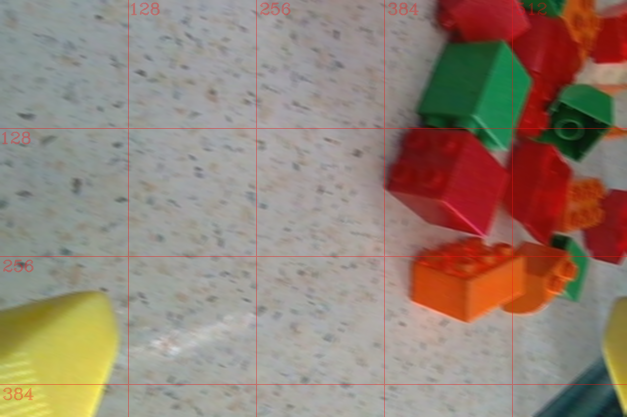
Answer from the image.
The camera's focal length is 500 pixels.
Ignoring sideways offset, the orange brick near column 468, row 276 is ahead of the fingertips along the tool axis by 9.6 cm.
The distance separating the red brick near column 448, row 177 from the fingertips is 11.2 cm.
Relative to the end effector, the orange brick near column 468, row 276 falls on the right.
